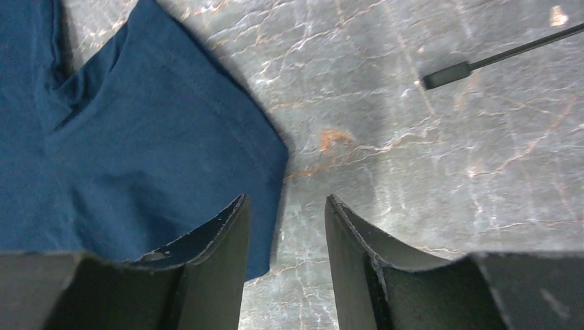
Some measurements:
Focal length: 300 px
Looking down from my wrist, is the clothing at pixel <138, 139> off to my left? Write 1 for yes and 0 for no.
1
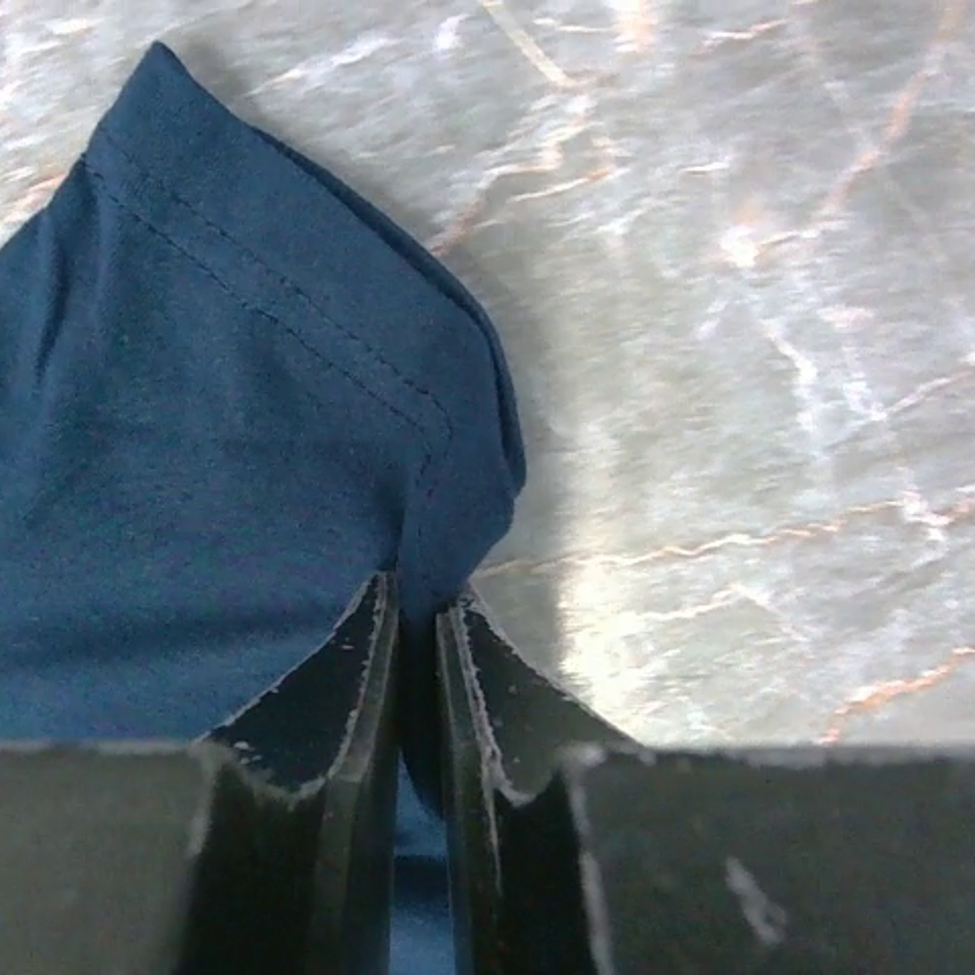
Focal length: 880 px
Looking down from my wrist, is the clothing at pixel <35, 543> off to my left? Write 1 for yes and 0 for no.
1
